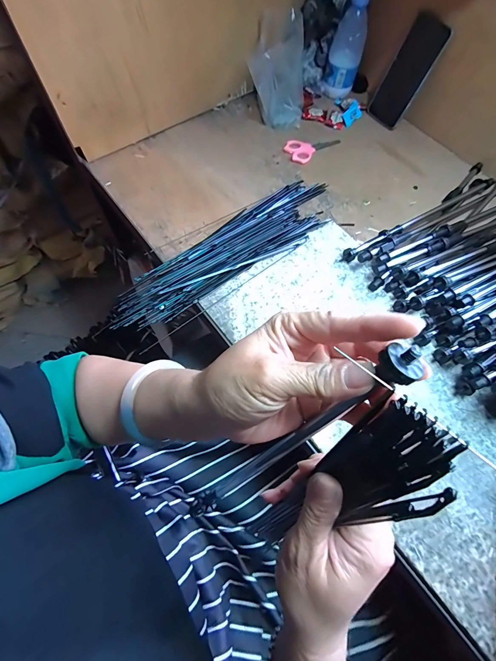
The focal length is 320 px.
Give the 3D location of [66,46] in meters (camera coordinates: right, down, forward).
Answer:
(-0.247, -0.387, 0.431)

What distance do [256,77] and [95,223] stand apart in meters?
0.875

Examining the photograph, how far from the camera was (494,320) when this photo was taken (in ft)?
1.323

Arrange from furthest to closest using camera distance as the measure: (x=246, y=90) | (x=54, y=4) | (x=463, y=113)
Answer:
(x=246, y=90) → (x=463, y=113) → (x=54, y=4)

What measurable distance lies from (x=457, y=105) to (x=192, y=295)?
599 millimetres

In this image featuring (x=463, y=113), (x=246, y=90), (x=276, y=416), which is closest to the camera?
(x=276, y=416)

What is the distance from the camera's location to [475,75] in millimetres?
537

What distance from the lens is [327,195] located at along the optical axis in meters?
0.561

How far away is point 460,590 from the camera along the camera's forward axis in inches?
12.37

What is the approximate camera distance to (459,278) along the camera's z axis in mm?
433

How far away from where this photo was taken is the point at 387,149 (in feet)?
2.051

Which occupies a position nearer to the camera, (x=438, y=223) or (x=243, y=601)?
(x=243, y=601)

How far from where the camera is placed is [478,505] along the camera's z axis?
346 millimetres

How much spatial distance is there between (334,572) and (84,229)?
1.353 metres

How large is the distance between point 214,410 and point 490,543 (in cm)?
35.8

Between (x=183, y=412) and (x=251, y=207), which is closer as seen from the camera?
(x=183, y=412)

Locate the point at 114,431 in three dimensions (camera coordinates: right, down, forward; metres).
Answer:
(-0.112, 0.085, 0.266)

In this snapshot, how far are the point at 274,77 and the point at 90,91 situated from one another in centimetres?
31.7

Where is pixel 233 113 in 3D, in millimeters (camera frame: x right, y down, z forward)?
(-30, -455, 663)

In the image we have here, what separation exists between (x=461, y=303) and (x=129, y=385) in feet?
1.366

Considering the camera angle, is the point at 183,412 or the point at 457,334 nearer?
the point at 183,412

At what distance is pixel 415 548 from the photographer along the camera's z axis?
12.88 inches

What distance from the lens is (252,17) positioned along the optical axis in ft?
2.154
